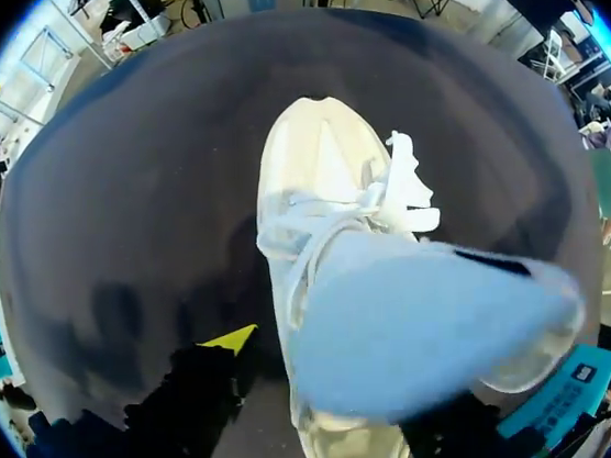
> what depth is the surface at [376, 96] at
Approx. 20 cm.
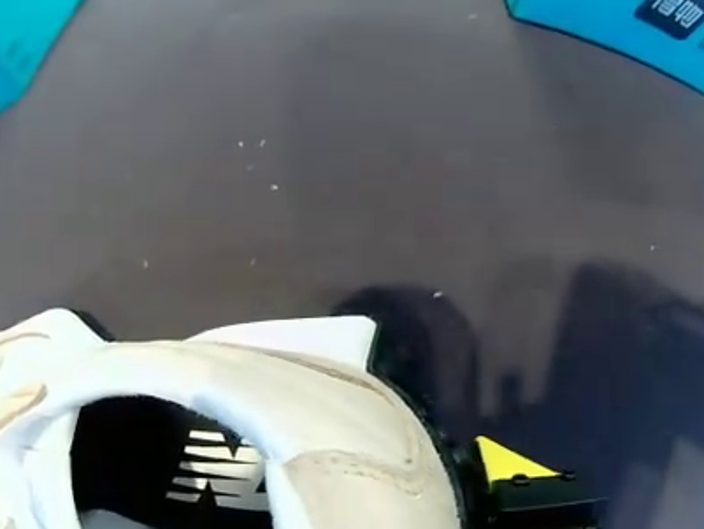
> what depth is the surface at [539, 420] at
Approx. 14 cm.
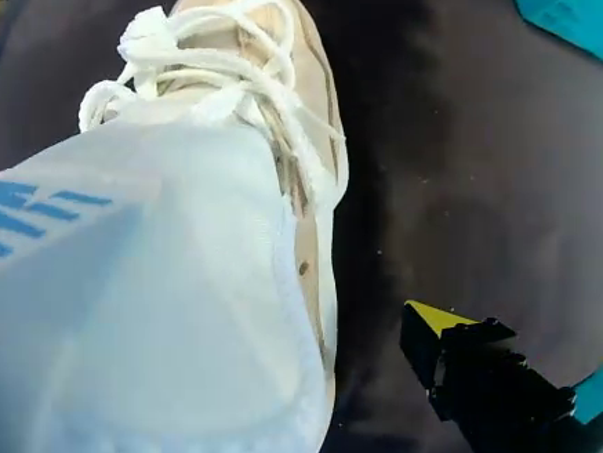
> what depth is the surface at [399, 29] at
Approx. 16 cm.
